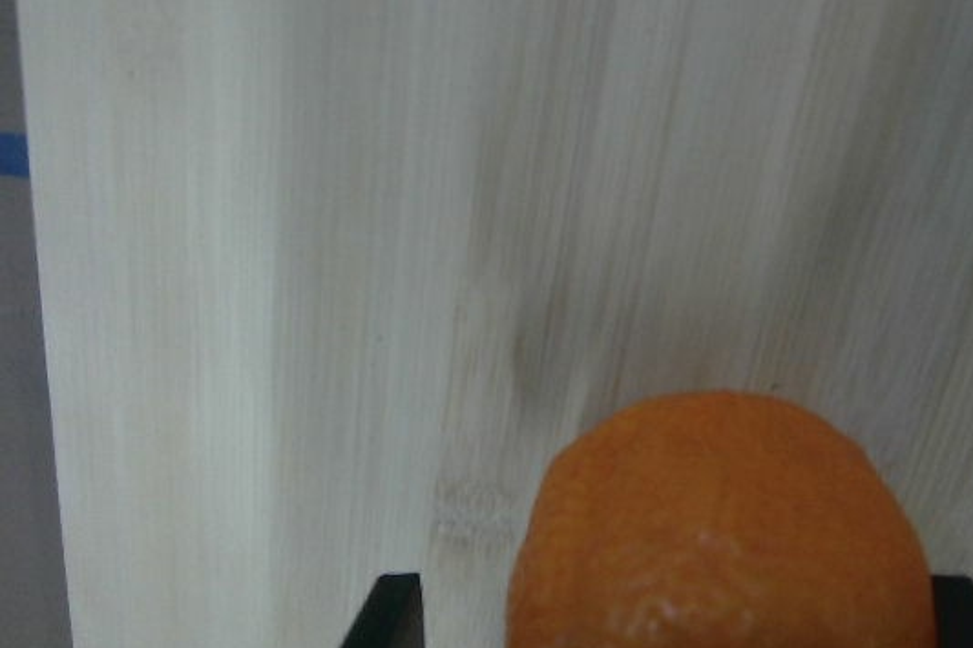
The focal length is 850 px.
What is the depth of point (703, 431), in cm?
14.7
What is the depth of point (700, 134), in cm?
15.5
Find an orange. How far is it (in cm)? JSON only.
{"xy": [720, 594], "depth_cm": 11.9}
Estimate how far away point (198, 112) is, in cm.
16.6
